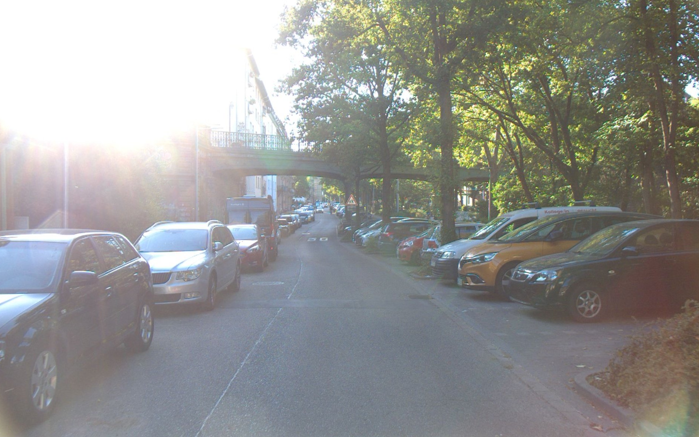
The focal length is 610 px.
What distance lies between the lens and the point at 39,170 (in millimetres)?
19423

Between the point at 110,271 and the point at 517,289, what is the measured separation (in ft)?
20.4

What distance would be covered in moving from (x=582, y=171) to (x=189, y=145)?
24.0 m

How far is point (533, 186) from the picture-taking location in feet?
128

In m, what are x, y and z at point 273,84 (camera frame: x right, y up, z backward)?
(-3.19, 5.41, -25.60)

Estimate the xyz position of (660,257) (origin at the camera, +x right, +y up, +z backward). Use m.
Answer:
(4.69, -0.55, -9.06)

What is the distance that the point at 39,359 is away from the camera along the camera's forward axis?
457 cm

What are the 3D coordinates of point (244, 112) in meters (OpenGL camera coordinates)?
(-10.62, 10.22, -61.37)

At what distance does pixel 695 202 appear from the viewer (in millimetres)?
21749

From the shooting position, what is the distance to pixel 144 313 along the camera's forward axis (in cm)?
707

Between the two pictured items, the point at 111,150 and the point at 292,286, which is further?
the point at 111,150

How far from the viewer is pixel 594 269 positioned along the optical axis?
9.01 metres

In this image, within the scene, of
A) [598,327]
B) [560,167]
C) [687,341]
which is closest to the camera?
[687,341]

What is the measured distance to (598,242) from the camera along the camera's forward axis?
9757 millimetres

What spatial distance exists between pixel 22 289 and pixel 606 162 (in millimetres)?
28851

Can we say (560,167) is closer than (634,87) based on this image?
No

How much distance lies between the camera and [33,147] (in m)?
19.7

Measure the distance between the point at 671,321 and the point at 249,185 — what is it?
209 ft

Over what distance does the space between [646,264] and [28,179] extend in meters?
17.3

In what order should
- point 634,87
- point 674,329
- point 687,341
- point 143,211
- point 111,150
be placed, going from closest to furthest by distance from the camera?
point 674,329 → point 687,341 → point 634,87 → point 111,150 → point 143,211

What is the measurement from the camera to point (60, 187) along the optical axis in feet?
66.0

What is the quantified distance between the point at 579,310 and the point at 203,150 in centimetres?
3541

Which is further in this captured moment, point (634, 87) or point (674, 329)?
point (634, 87)
